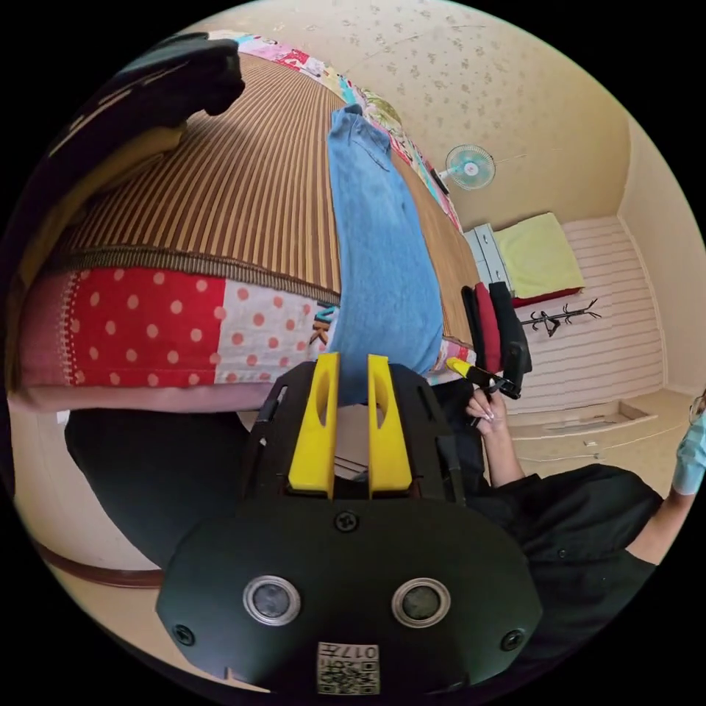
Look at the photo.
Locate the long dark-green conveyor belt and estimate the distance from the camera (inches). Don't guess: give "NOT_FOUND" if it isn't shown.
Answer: NOT_FOUND
Give the pixel coordinates of the blue jeans. Don't guess: give "NOT_FOUND" if it isn't shown.
Answer: <379, 243>
